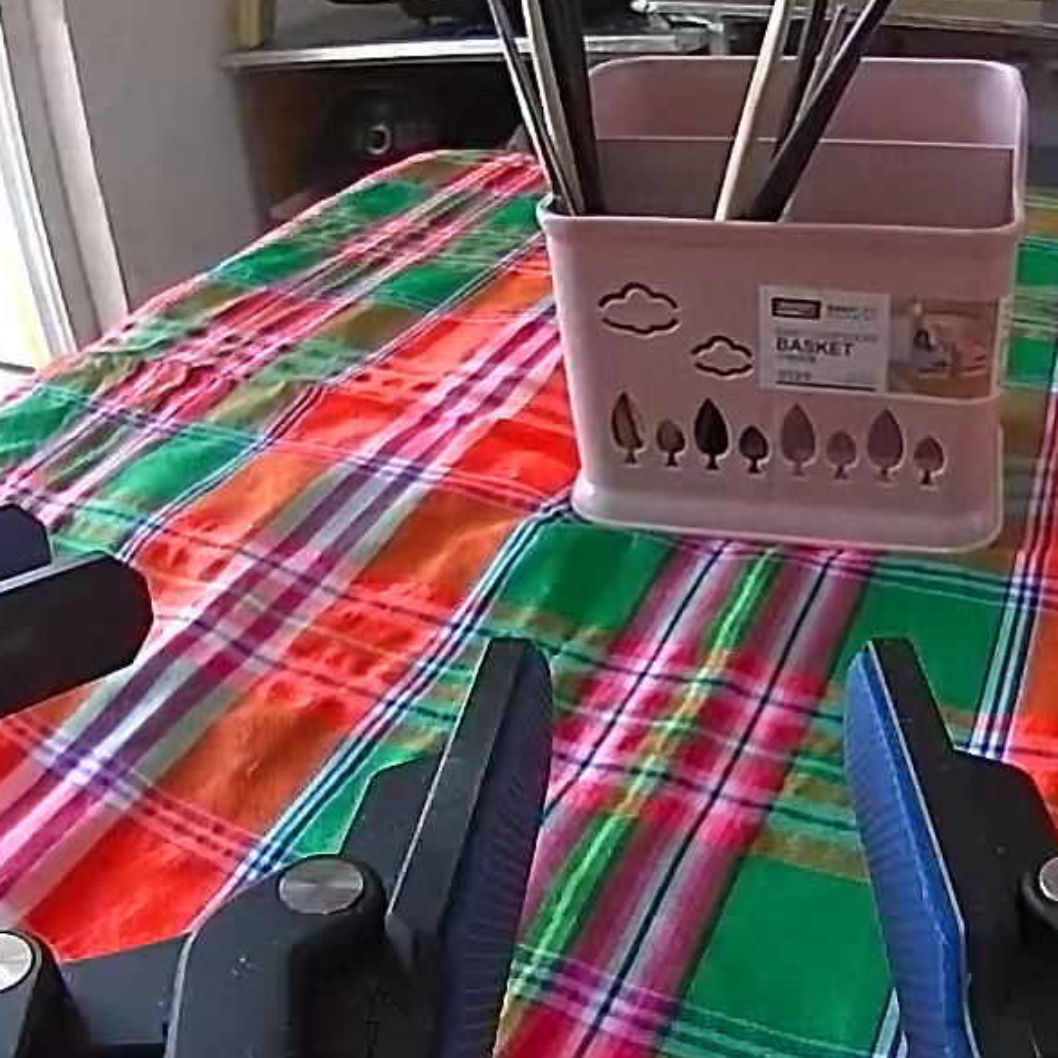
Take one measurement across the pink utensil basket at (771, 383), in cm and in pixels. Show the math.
Actual size ≈ 13.9 cm
Opposite edges: (552, 285), (1009, 309)
Size in pixels = √((1009 - 552)² + (309 - 285)²) = 458 px
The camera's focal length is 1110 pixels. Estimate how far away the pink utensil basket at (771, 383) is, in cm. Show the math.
Depth = focal length · actual size / size in pixels = 1110 · 13.9 / 458 = 33.7 cm
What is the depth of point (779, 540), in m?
0.364
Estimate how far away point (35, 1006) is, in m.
0.060
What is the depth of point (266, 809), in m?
0.265
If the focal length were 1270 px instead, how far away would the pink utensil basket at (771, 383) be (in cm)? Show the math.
Depth = focal length · actual size / size in pixels = 1270 · 13.9 / 458 = 38.5 cm
